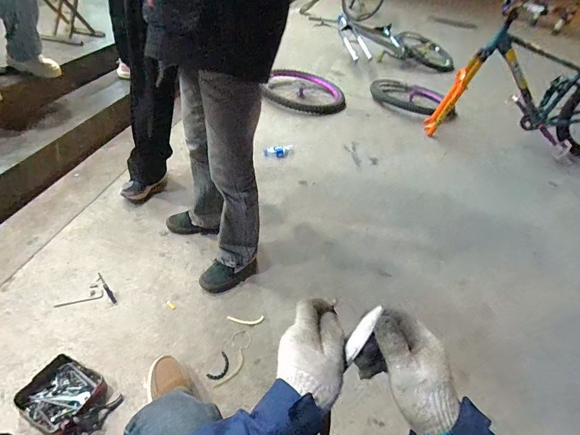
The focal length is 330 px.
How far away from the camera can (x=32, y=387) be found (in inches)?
31.85

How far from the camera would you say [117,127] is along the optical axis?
5.624ft

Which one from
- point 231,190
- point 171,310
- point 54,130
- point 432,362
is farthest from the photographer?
point 54,130

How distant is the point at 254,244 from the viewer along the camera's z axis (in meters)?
1.150

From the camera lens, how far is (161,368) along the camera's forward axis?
0.864 m

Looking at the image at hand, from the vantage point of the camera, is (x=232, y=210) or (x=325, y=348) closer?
(x=325, y=348)

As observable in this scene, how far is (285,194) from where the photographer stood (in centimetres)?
157.1

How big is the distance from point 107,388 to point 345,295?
0.784 metres

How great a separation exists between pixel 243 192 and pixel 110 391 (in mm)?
641

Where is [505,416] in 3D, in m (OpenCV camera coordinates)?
(0.599, 0.556, 0.975)

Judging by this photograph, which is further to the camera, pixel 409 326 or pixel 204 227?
pixel 204 227

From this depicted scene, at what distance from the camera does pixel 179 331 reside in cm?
101.1

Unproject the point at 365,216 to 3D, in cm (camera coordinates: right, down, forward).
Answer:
(33.0, -0.6, 150.0)

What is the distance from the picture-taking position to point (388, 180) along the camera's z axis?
161.1 cm

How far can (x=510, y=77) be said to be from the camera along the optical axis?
2027 mm

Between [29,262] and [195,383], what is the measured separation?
2.361ft

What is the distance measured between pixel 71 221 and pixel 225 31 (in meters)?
0.994

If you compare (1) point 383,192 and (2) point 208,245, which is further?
(1) point 383,192

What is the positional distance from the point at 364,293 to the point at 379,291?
0.051 m

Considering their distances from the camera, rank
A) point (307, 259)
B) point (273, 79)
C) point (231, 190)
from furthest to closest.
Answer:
point (273, 79) → point (307, 259) → point (231, 190)

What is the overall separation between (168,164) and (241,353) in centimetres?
88.7

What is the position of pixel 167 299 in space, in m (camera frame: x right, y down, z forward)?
(-0.412, 0.273, 1.086)

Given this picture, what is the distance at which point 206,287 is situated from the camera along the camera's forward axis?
1.128 meters
